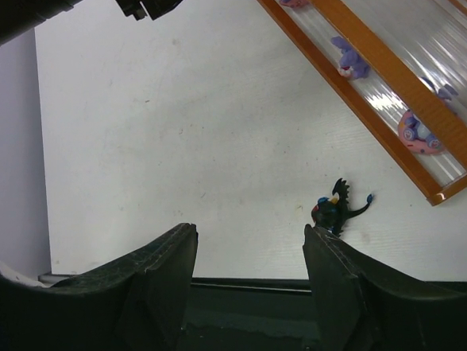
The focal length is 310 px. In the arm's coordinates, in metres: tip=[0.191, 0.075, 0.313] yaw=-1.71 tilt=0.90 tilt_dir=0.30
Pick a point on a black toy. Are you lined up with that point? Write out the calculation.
Black toy: at (337, 208)
Going straight down, the gripper lands at: (356, 156)
Error right in the image: about -0.017 m
Error up in the image: about -0.067 m
Image right, in the arm's axes = (cos(yaw), sin(yaw)) = (cos(-1.71), sin(-1.71)) = (-0.139, -0.990)
Image up, in the arm's axes = (-sin(yaw), cos(yaw)) = (0.990, -0.139)
Move = error right * image right + error up * image up = -0.017 * (-0.139, -0.990) + (-0.067) * (0.990, -0.139) = (-0.064, 0.026) m
Goal = tip + move = (0.191, 0.075) + (-0.064, 0.026) = (0.127, 0.101) m
Length of the move = sqrt((-0.064)^2 + 0.026^2) = 0.069 m
Lined up (within 0.02 m)? 0.069 >= 0.02, so no
